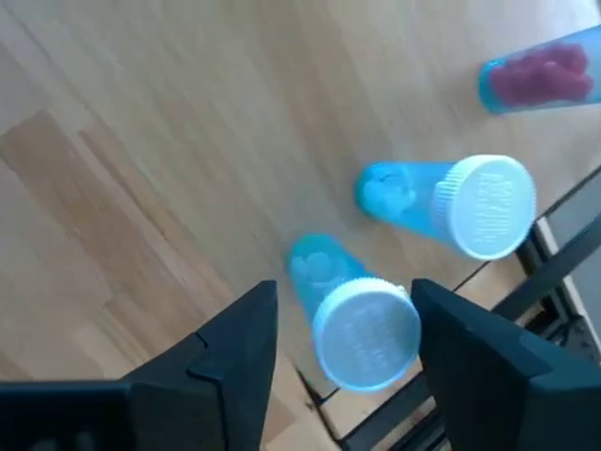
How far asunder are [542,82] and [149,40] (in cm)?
12.8

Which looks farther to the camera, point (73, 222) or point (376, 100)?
point (73, 222)

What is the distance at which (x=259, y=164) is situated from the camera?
0.14 m

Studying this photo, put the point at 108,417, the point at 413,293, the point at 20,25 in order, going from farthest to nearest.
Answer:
1. the point at 20,25
2. the point at 413,293
3. the point at 108,417

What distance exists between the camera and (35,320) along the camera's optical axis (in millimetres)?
268

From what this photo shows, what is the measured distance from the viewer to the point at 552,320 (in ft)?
1.23

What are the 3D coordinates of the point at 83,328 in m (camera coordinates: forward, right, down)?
(0.277, -0.147, 0.070)

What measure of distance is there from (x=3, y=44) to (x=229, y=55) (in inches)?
7.43

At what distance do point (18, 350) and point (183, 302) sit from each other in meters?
0.11

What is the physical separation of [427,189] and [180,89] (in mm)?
85

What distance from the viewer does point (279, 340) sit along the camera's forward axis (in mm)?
158

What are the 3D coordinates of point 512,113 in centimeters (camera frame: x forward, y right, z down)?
(17.2, 9.2, -4.9)

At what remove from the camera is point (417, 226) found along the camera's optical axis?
0.397 feet

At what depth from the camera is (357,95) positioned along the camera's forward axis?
0.16 meters

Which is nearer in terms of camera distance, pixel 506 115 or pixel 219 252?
pixel 219 252

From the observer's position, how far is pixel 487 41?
166mm

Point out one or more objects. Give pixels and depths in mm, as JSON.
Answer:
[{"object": "pink bottle", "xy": [555, 69], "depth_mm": 124}]

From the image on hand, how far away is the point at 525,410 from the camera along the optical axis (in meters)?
0.06
